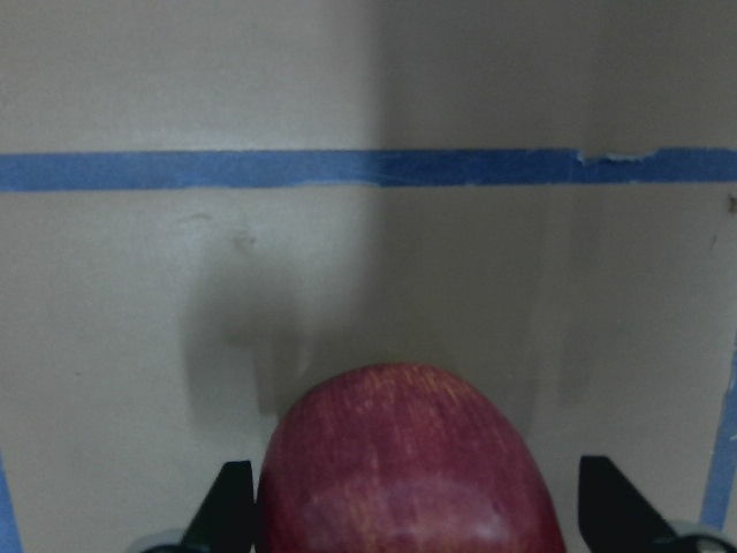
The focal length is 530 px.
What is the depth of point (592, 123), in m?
0.147
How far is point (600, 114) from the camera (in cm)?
14.7
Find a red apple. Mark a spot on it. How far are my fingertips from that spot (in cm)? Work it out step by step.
Where the fingertips would meet: at (412, 470), depth ≈ 16.0 cm
Red apple: at (393, 460), depth ≈ 11.1 cm
Forward = object depth − fingertip depth = 11.1 − 16.0 = -4.9 cm
Right of the fingertips ≈ -0.8 cm
Down from the fingertips ≈ -2.0 cm
Straight-line distance = √(forward² + right² + down²) = √((-4.9)² + (-0.8)² + (-2.0)²) = 5.4 cm
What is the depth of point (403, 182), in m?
0.148
